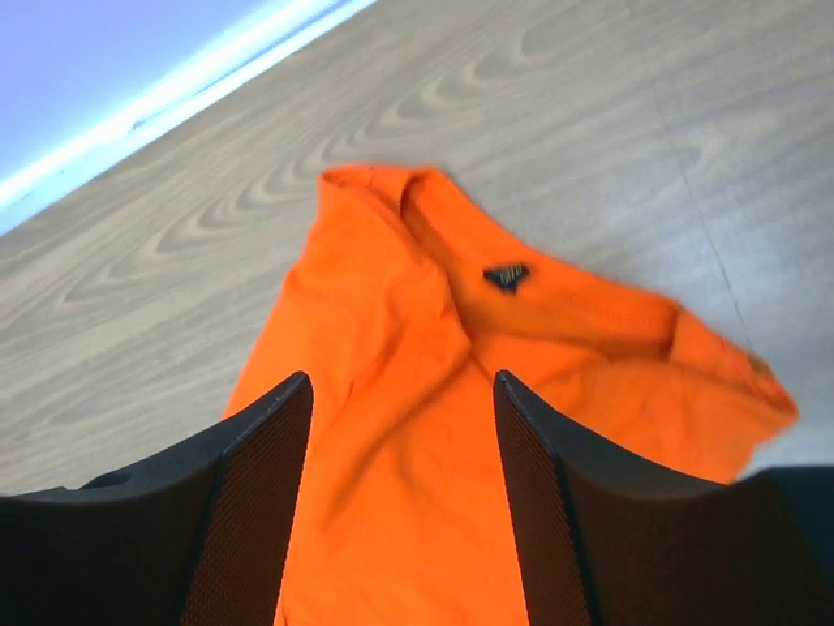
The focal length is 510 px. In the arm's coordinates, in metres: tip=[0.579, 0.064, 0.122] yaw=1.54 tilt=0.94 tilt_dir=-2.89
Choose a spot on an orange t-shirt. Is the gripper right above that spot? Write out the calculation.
Orange t-shirt: pixel (398, 326)
Spot straight below the gripper: (483, 358)
Error right in the picture ≈ -0.040 m
Error up in the picture ≈ 0.016 m
Picture right, in the arm's axes = (cos(yaw), sin(yaw)) = (cos(1.54), sin(1.54)) = (0.031, 1.000)
Picture up, in the arm's axes = (-sin(yaw), cos(yaw)) = (-1.000, 0.031)
Move = error right × picture right + error up × picture up = -0.040 × (0.031, 1.000) + 0.016 × (-1.000, 0.031) = (-0.017, -0.040) m
Target = tip + move = (0.579, 0.064) + (-0.017, -0.040) = (0.562, 0.024) m
Length of the move = √((-0.017)² + (-0.040)²) = 0.043 m
Lined up (within 0.02 m)? 0.043 ≥ 0.02, so no
